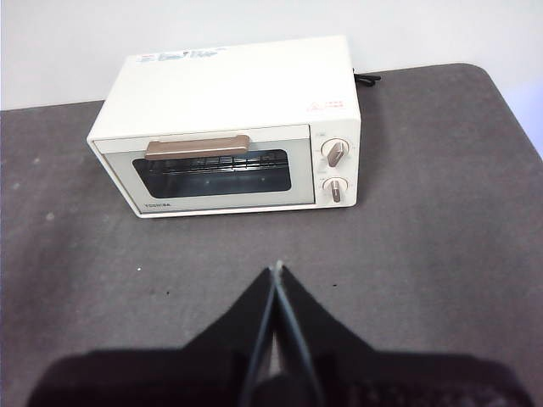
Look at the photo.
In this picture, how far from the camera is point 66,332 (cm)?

54.7 centimetres

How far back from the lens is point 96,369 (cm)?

5.4 centimetres

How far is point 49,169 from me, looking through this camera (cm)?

77.2 centimetres

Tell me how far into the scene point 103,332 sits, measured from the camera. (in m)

0.542 metres

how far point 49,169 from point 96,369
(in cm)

84.3 centimetres

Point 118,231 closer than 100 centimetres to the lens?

yes

